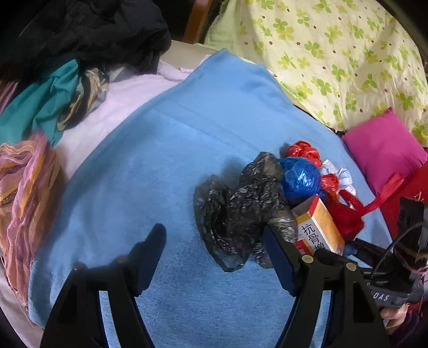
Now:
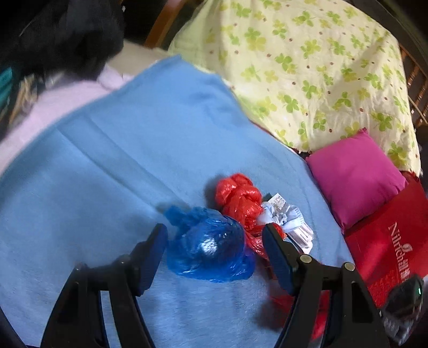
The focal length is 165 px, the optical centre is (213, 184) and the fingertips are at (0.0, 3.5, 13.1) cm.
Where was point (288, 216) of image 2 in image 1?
[340, 176]
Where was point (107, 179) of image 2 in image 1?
[218, 143]
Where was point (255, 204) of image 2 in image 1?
[317, 161]
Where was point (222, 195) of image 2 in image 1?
[294, 155]
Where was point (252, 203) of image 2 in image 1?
[315, 160]
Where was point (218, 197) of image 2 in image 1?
[293, 156]
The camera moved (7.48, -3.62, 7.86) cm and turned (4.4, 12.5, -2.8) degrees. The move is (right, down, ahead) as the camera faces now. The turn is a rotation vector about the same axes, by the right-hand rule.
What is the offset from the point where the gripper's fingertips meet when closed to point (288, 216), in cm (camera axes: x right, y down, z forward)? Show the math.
In image 1: (340, 176)
Lens distortion: too large to triangulate
Depth: about 22.8 cm
Right of the camera: about 11.4 cm
Down from the camera: about 4.9 cm
From the fingertips = (right, down, depth) - fingertips = (11.4, 4.9, 22.8) - (0.0, 3.5, 13.1) = (11.4, 1.4, 9.7) cm
If I closed now, would that point be between the fingertips? no
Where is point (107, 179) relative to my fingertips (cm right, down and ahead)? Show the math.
In image 1: (218, 143)
Lens distortion: too large to triangulate
Depth: about 15.6 cm
Right of the camera: about -11.9 cm
Down from the camera: about -0.6 cm
From the fingertips = (right, down, depth) - fingertips = (-11.9, -0.6, 15.6) - (0.0, 3.5, 13.1) = (-11.9, -4.1, 2.5) cm
If I closed now, would that point be between the fingertips? no
